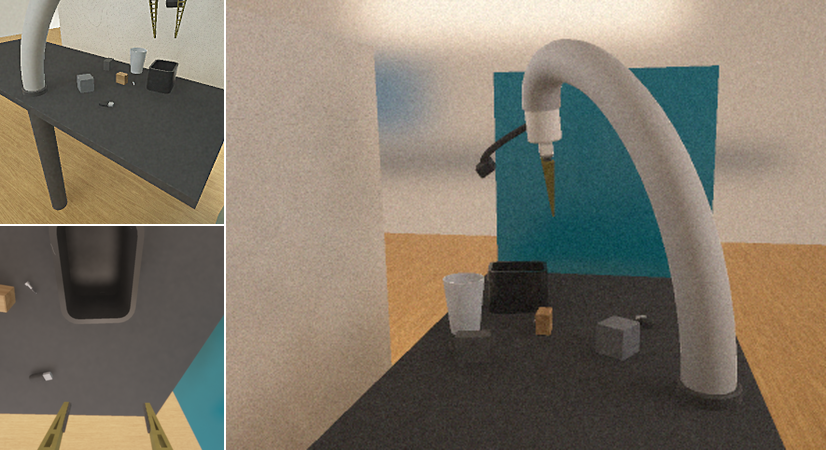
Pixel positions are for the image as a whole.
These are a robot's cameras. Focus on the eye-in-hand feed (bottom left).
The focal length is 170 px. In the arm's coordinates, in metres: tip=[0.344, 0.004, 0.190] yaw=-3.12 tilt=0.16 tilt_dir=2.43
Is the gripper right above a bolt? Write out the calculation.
Bolt: pixel (30, 287)
Going straight down, the gripper lands at: (96, 305)
Error right in the image: about -0.105 m
Error up in the image: about 0.036 m
Image right, in the arm's axes = (cos(yaw), sin(yaw)) = (cos(-3.12), sin(-3.12)) = (-1.000, -0.022)
Image up, in the arm's axes = (-sin(yaw), cos(yaw)) = (0.022, -1.000)
Move = error right * image right + error up * image up = -0.105 * (-1.000, -0.022) + 0.036 * (0.022, -1.000) = (0.106, -0.034) m
Target = tip + move = (0.344, 0.004) + (0.106, -0.034) = (0.450, -0.030) m
Distance to move = sqrt(0.106^2 + (-0.034)^2) = 0.111 m
Lined up (within 0.02 m)? 0.111 >= 0.02, so no
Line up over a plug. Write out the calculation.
Plug: pixel (40, 377)
Going straight down, the gripper lands at: (96, 305)
Error right in the image: about -0.130 m
Error up in the image: about -0.164 m
Image right, in the arm's axes = (cos(yaw), sin(yaw)) = (cos(-3.12), sin(-3.12)) = (-1.000, -0.022)
Image up, in the arm's axes = (-sin(yaw), cos(yaw)) = (0.022, -1.000)
Move = error right * image right + error up * image up = -0.130 * (-1.000, -0.022) + (-0.164) * (0.022, -1.000) = (0.126, 0.167) m
Target = tip + move = (0.344, 0.004) + (0.126, 0.167) = (0.470, 0.171) m
Distance to move = sqrt(0.126^2 + 0.167^2) = 0.209 m
Lined up to begin with (within 0.02 m)? 0.209 >= 0.02, so no
